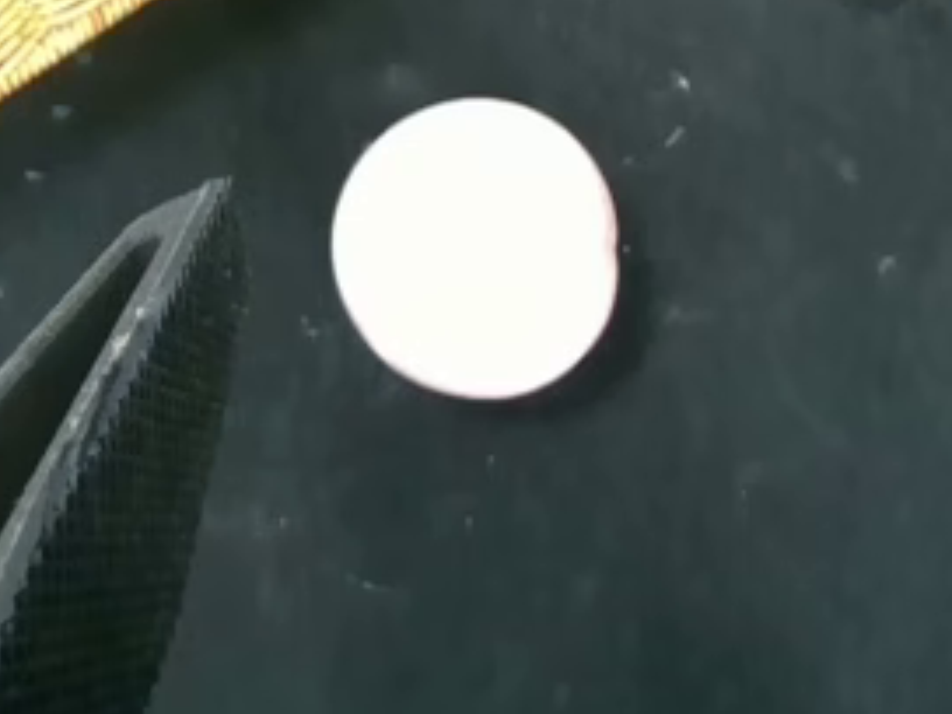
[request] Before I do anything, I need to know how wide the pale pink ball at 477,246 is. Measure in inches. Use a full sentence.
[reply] The span of the pale pink ball at 477,246 from edge to edge is 2.5 inches.
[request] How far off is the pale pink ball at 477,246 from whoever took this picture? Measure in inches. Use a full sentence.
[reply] Measured from the camera, the pale pink ball at 477,246 is 9.9 inches away.
